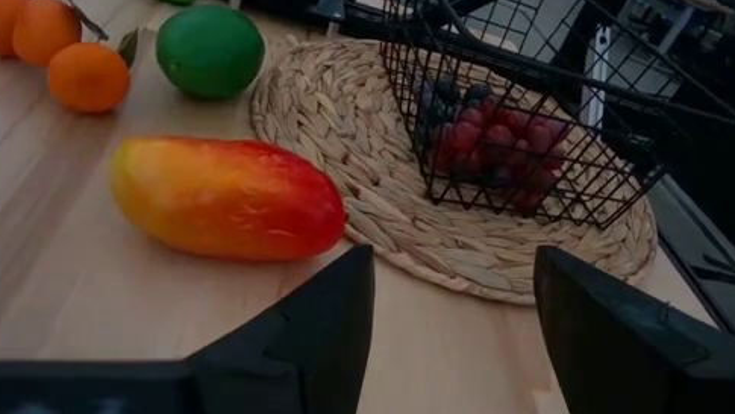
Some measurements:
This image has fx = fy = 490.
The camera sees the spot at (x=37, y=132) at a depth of 12 in.
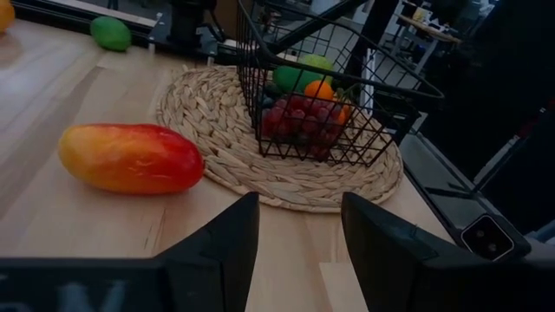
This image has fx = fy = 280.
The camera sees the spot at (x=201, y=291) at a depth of 2 in.
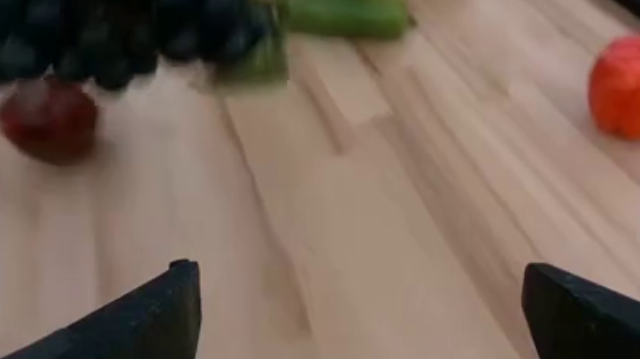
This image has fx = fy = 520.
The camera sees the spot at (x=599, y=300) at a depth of 3 in.
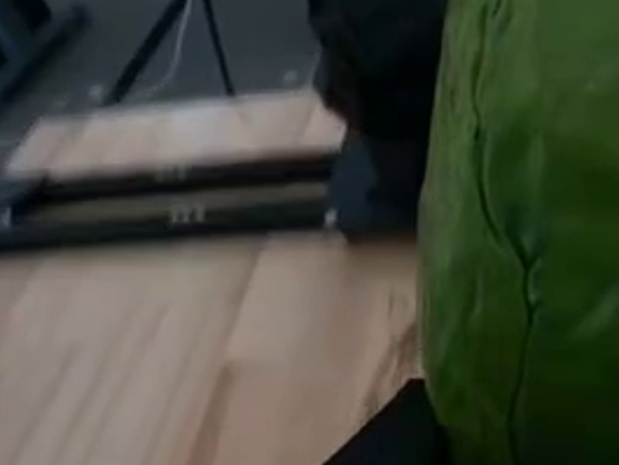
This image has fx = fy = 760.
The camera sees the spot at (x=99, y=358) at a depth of 21 in.
